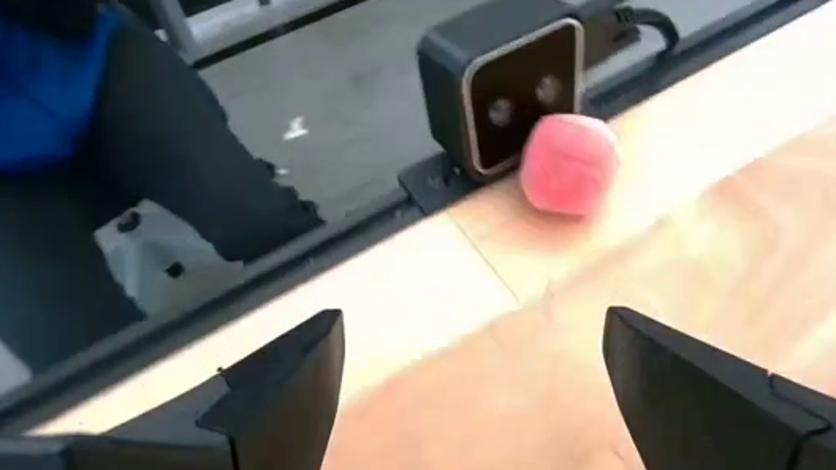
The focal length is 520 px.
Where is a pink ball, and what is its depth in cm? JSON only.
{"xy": [570, 152], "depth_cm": 15.4}
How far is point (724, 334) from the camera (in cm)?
13.9
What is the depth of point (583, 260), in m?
0.16
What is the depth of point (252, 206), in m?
0.60
